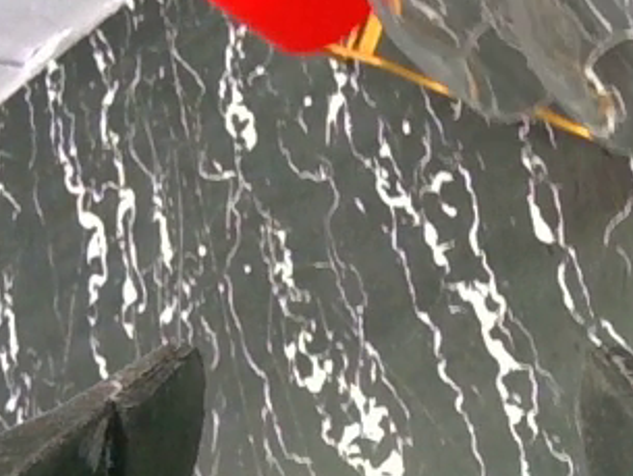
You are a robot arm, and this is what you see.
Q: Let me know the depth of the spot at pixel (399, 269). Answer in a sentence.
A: The depth at the spot at pixel (399, 269) is 57.2 cm.
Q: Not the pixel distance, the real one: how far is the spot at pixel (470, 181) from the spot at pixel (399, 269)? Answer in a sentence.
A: As the crow flies, the spot at pixel (470, 181) to the spot at pixel (399, 269) is 7.2 cm.
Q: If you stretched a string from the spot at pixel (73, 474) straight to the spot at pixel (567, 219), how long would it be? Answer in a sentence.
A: A string stretched from the spot at pixel (73, 474) to the spot at pixel (567, 219) would measure 44.2 cm.
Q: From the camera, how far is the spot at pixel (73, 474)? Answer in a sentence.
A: In this image, the depth of the spot at pixel (73, 474) is roughly 9.9 cm.
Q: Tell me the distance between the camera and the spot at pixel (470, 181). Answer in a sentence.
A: Measured from the camera, the spot at pixel (470, 181) is 55.2 cm away.
